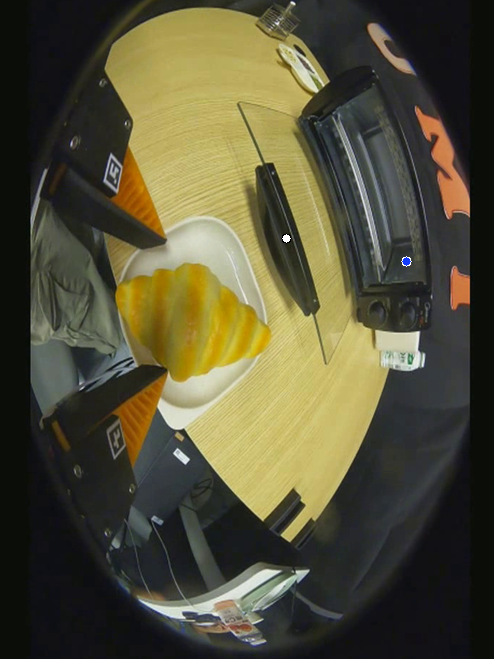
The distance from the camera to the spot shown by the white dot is 7.9 in.
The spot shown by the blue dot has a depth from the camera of 12.9 in.
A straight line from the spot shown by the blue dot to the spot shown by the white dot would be 12.9 in long.
